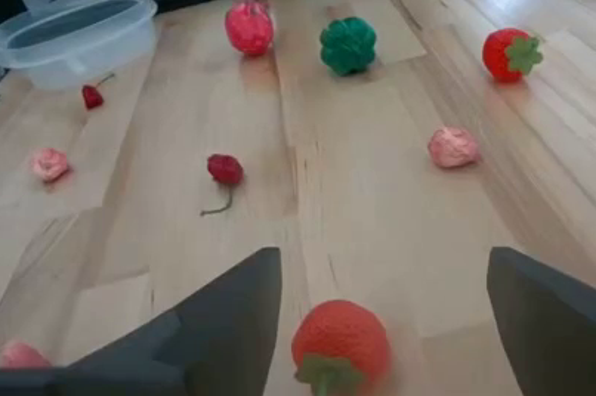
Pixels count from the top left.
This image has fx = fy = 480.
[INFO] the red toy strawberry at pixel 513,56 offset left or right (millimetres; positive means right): 111
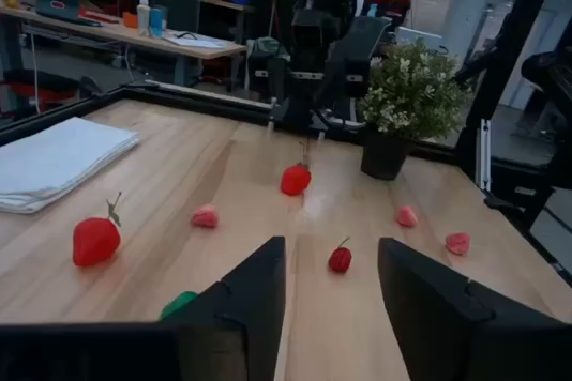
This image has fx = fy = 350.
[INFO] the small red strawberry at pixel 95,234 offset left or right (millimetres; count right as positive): -185
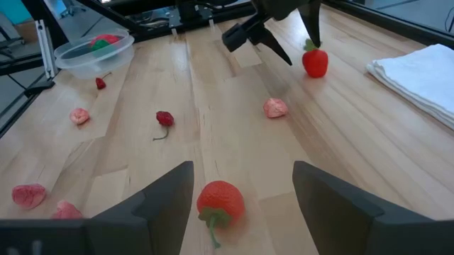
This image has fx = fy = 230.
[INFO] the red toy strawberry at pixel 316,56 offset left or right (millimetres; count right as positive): 123
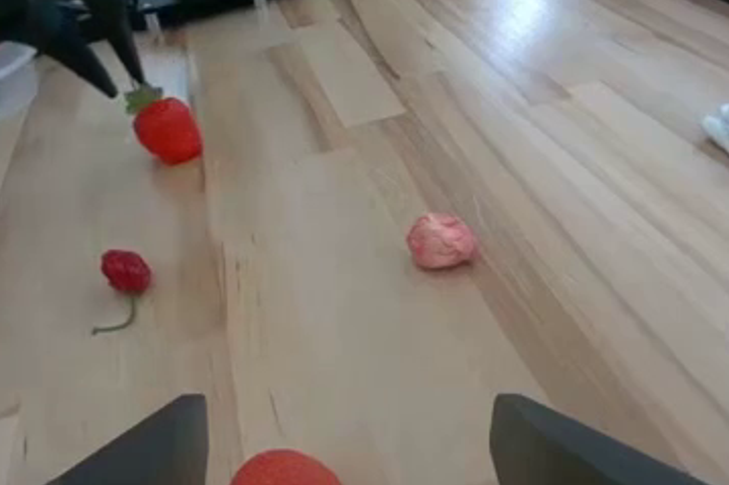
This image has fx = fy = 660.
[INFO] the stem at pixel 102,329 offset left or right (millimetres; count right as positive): -102
